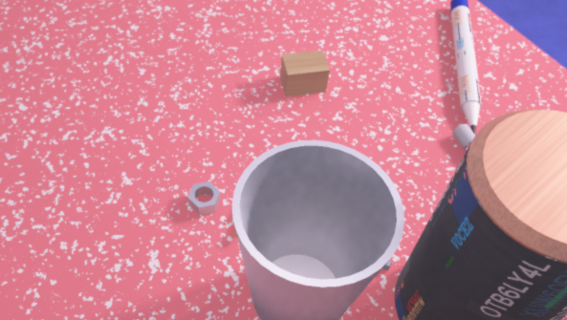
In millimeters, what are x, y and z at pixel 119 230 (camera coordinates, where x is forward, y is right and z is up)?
(316, -92, -39)

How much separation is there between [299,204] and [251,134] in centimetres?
9.6

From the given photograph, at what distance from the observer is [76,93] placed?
0.374 m

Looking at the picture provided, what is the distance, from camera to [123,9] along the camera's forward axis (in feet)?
1.399

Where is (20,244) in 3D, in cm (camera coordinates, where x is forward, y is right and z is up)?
(30.6, -14.4, -4.6)

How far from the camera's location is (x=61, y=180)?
0.333 m

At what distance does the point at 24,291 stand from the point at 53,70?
0.162 meters

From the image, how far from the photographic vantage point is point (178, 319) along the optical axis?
28.8cm

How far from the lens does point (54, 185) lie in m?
0.330

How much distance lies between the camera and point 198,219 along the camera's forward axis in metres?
0.324

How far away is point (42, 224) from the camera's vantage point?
31.5 cm

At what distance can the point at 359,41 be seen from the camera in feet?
1.382

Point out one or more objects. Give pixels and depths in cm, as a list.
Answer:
- block (304,73): 37.0 cm
- marker (466,60): 39.8 cm
- cup (314,232): 29.5 cm
- can (522,237): 19.3 cm
- nut (204,190): 33.1 cm
